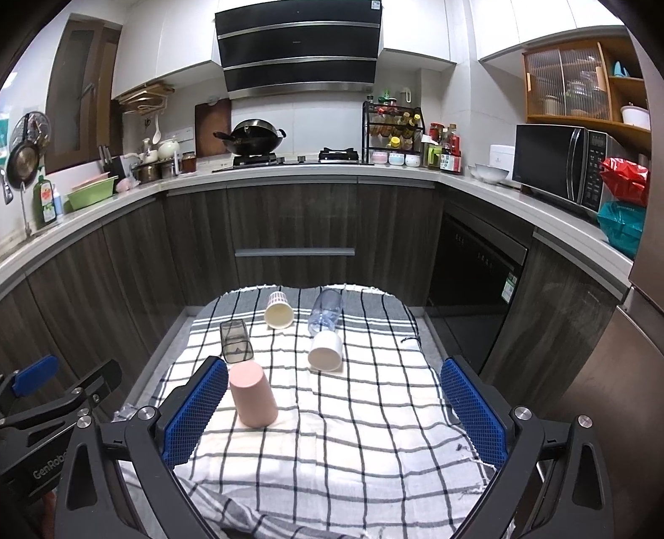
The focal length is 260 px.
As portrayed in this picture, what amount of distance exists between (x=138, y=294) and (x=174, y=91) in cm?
137.1

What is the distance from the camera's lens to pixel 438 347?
3.755ft

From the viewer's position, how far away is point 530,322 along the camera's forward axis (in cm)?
52.0

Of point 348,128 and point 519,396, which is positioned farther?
point 348,128

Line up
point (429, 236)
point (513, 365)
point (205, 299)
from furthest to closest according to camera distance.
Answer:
point (205, 299)
point (429, 236)
point (513, 365)

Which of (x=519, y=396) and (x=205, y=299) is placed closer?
(x=519, y=396)

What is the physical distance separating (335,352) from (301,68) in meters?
1.54

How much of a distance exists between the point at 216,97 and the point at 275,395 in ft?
5.80

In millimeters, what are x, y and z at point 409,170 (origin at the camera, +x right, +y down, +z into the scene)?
(337, -439, 1047)

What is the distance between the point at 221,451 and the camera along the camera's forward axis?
31.9 centimetres

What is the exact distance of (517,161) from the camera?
749mm

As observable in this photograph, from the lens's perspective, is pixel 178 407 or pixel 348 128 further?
pixel 348 128

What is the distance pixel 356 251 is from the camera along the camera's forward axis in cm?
124.0

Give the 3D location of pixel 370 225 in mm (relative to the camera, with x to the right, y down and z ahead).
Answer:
(176, -206, 1182)

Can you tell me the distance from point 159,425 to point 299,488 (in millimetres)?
361

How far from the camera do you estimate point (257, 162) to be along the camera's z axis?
1243mm

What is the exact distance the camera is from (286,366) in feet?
1.69

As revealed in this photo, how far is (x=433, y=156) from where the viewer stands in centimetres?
116.3

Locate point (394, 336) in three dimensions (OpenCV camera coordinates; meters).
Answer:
(0.151, 0.163, 0.601)

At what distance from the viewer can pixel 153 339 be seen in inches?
40.22

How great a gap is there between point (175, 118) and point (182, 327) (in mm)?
1422

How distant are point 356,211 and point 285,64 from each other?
1.03 m

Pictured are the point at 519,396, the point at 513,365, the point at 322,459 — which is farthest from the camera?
the point at 513,365
